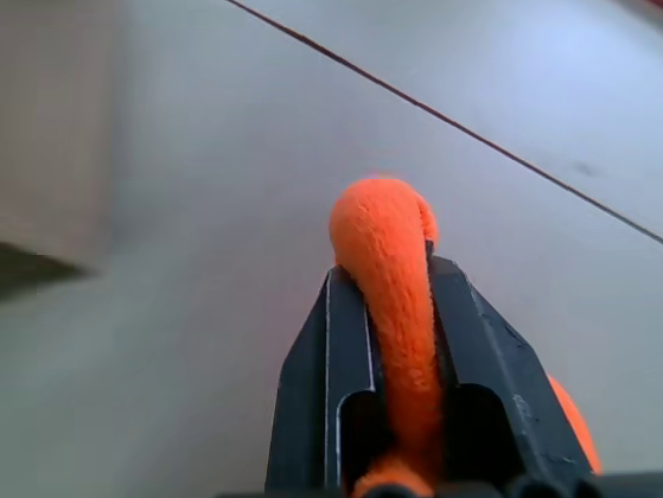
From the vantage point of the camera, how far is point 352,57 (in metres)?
0.175

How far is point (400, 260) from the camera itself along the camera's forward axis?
0.071 meters

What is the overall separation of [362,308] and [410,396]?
1.5cm

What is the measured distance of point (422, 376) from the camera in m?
0.063

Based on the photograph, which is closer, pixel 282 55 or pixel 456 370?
pixel 456 370

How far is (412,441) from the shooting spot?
2.43 inches

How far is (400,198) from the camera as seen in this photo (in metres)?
0.081

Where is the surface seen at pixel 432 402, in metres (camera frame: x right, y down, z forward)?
(0.013, 0.020, 0.062)

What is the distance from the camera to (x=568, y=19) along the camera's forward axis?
0.247 m

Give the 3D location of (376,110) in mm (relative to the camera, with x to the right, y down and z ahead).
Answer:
(16, -49, 163)

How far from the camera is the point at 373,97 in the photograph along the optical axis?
166 mm

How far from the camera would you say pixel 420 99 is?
174mm

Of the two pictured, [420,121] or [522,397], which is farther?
[420,121]

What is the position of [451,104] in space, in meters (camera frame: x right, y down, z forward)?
(0.046, -0.056, 0.179)

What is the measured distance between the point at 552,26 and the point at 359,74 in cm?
13.4

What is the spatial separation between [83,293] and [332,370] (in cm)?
7.4

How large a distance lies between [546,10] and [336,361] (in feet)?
0.853

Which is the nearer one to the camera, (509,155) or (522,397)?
(522,397)

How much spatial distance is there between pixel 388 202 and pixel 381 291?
17 millimetres

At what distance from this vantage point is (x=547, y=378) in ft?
0.200

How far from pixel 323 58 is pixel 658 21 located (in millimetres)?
232
